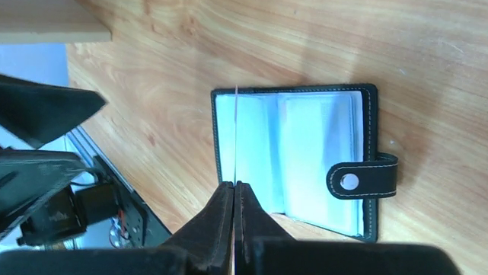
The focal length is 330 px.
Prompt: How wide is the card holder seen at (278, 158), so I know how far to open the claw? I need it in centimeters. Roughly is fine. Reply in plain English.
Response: Width-wise, the card holder seen at (278, 158) comes in at 10 centimeters.

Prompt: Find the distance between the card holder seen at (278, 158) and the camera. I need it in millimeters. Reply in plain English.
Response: The card holder seen at (278, 158) appears at a camera distance of 252 millimeters.

